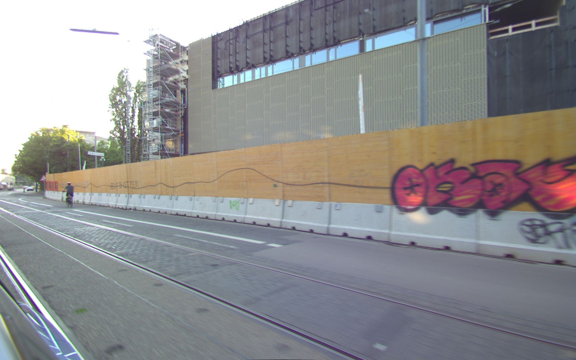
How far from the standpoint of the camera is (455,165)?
23.3 ft

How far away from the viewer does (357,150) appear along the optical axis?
28.9 ft

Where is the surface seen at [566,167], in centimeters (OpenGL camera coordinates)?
(550, 22, -582)

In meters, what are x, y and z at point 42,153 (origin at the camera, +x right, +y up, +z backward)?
(-46.27, 4.74, -57.38)

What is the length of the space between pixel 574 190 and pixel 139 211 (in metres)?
19.6

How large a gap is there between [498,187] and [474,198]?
1.71 feet

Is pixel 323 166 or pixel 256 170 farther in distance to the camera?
pixel 256 170

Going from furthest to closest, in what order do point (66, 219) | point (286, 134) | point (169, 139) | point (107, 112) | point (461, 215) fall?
1. point (107, 112)
2. point (169, 139)
3. point (286, 134)
4. point (66, 219)
5. point (461, 215)

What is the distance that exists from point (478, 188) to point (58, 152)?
203 ft

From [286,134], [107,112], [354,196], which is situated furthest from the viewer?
[107,112]

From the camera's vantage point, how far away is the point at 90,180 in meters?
25.5

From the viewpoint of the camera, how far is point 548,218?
19.7 feet

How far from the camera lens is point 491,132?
6575 mm

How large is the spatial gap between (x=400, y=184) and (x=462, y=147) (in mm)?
1697

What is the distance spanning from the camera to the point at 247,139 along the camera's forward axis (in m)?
33.2

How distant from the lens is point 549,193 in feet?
19.8

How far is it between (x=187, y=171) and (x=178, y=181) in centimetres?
99

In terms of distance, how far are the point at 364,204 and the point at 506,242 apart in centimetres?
341

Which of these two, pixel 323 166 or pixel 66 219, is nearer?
pixel 323 166

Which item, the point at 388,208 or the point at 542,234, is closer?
the point at 542,234

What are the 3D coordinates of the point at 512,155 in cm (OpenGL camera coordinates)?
(487, 49, -637)

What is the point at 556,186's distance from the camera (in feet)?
19.5

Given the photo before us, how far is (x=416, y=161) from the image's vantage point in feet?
25.3
